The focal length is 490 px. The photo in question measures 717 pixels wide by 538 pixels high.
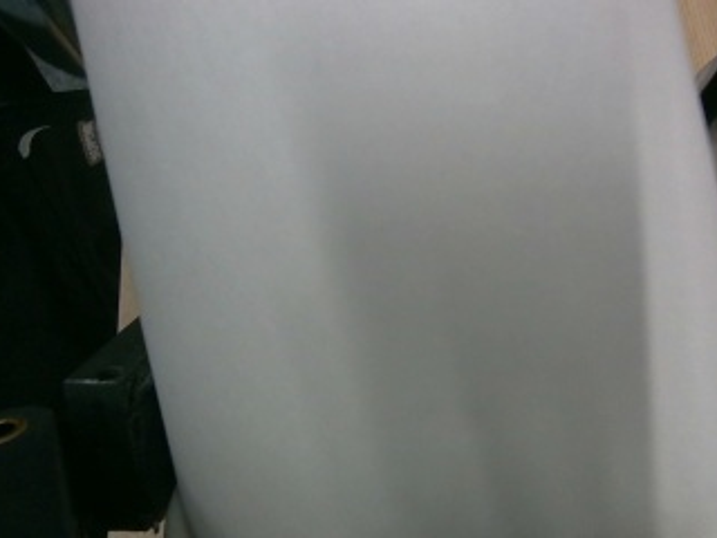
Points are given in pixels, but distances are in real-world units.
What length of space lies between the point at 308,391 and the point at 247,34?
0.129 ft

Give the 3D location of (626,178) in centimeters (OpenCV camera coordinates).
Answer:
(2.8, -1.0, 5.0)

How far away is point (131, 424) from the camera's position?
0.218 ft

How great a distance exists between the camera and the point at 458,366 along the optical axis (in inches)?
2.21

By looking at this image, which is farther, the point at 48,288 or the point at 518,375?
the point at 48,288

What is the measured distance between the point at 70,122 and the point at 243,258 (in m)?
0.326

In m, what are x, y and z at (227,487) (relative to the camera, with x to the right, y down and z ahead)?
(-0.016, 0.027, 0.061)

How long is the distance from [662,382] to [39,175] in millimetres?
327

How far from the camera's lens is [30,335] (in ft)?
0.754

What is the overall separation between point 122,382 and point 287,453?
0.025 metres

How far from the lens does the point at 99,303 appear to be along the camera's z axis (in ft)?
0.841

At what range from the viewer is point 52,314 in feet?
0.782

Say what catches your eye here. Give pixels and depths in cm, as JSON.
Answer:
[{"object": "cup wall", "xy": [422, 270], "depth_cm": 5.4}]

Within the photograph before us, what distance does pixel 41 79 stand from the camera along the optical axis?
431 millimetres

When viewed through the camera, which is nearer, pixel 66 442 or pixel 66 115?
pixel 66 442

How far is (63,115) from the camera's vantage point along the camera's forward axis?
1.095ft

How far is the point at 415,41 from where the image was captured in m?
0.050

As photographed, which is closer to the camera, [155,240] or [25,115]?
[155,240]
